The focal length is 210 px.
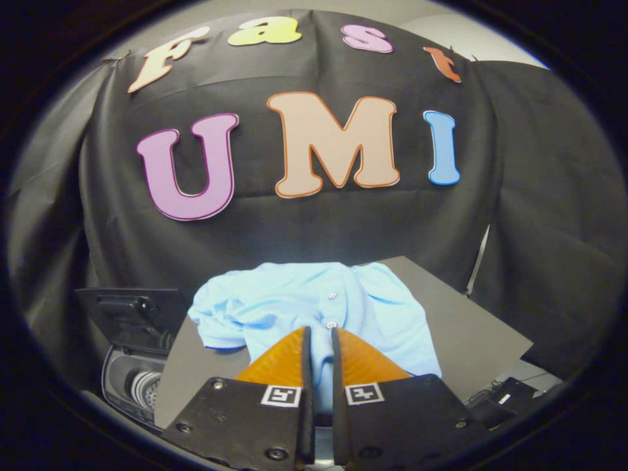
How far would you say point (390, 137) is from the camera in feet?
1.589

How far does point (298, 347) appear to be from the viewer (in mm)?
106

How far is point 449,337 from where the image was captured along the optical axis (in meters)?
0.176

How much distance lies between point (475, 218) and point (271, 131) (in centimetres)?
81.5

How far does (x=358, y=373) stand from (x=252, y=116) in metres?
0.533

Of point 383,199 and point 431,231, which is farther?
point 431,231

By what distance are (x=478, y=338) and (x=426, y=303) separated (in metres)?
0.092

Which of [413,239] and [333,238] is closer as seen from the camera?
[333,238]

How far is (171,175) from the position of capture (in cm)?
44.4

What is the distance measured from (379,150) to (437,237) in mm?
405

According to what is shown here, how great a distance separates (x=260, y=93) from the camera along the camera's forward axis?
387 millimetres

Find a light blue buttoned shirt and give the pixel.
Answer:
[286, 301]

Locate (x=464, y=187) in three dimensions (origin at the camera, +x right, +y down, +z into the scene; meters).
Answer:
(0.537, -0.207, 0.615)

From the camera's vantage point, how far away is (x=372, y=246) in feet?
1.968

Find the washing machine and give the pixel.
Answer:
(133, 385)

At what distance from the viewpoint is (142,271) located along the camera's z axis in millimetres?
501

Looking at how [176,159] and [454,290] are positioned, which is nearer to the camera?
[454,290]

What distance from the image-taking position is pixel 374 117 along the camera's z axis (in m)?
0.454

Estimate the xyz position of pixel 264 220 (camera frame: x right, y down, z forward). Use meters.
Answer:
(-0.123, -0.043, 0.524)
